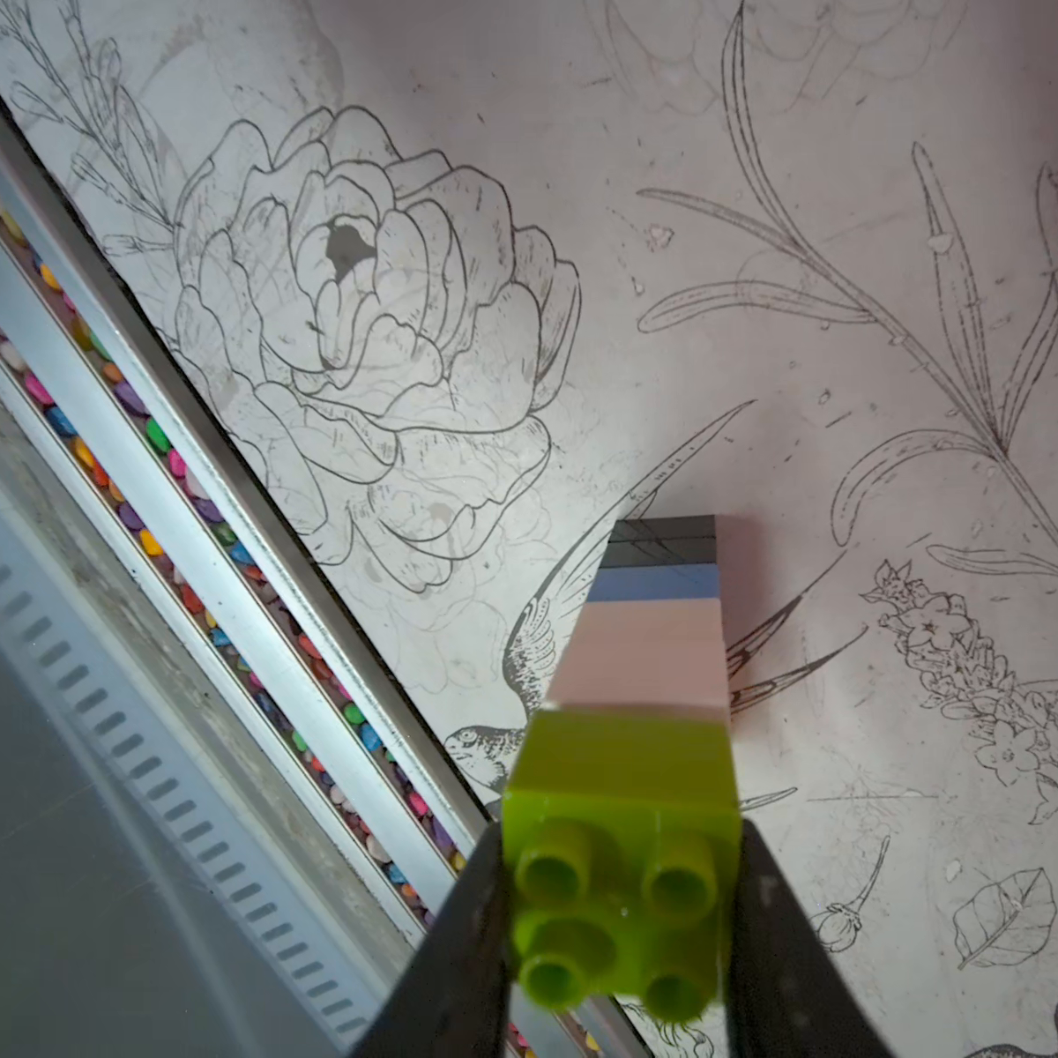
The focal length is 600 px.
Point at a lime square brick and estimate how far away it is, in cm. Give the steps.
Pixel: (623, 828)
Opposite edges: (504, 852), (736, 875)
Size in pixels = sqrt((736 - 504)^2 + (875 - 852)^2) = 233 px
Physical size ≈ 3.0 cm
Depth = focal length * physical size / size in pixels = 600 * 3.0 / 233 = 7.7 cm
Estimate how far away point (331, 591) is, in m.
0.221
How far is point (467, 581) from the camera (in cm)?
20.5
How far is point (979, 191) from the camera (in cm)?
15.4
